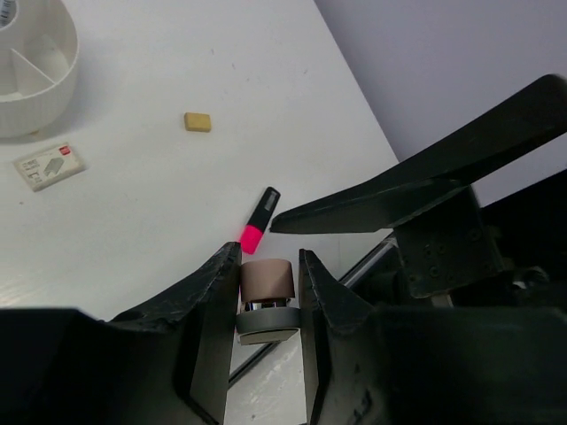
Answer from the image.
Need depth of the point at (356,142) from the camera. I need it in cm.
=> 65.3
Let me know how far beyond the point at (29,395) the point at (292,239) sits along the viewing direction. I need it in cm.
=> 48.8
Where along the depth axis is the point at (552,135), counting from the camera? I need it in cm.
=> 12.4
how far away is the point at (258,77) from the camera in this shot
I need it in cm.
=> 55.8
